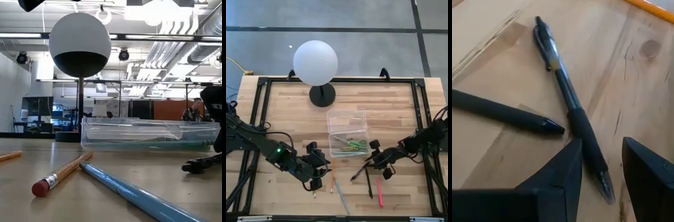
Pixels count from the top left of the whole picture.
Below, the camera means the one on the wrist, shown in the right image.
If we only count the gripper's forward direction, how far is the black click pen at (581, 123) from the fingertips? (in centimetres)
1.3 centimetres

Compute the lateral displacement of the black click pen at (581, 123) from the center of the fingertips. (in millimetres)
Left: 11 millimetres

